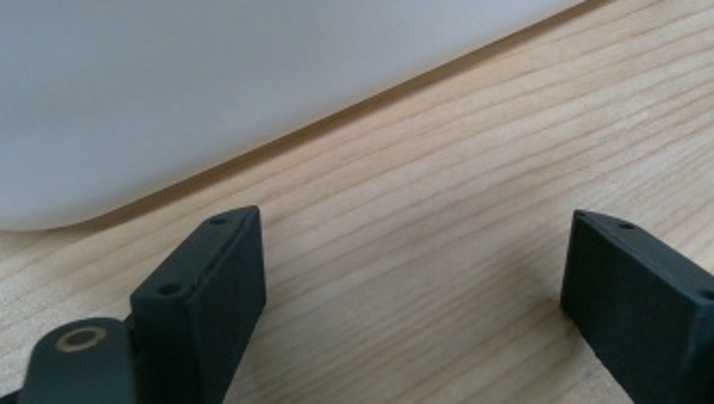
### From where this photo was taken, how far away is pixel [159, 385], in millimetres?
About 66 millimetres.

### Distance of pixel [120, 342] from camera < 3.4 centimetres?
No.

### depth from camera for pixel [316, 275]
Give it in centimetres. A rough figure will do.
About 11 centimetres.

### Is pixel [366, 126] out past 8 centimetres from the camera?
Yes.

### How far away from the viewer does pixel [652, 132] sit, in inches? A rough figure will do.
About 5 inches.

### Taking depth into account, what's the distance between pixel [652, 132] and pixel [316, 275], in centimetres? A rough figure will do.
About 10 centimetres.

